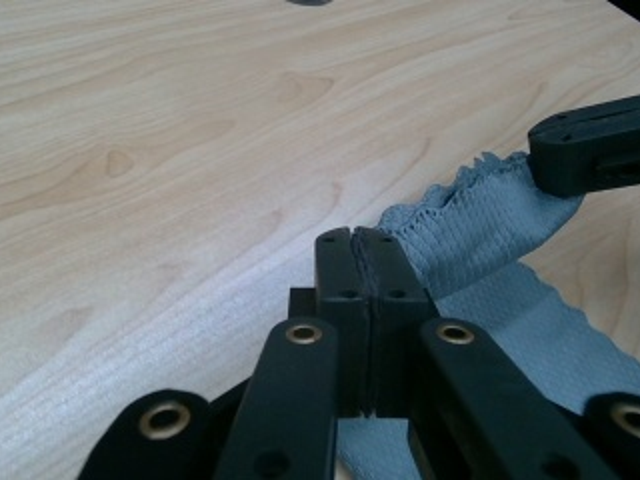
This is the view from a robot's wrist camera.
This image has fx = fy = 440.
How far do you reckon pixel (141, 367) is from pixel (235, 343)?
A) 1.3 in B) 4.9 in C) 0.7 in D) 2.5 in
A) 1.3 in
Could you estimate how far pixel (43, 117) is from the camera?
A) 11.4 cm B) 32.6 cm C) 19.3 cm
C) 19.3 cm
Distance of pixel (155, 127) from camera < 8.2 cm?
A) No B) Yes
A) No
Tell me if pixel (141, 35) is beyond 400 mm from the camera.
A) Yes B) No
B) No
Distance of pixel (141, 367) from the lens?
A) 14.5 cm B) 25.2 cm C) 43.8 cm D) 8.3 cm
A) 14.5 cm
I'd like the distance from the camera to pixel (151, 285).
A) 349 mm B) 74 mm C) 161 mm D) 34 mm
C) 161 mm
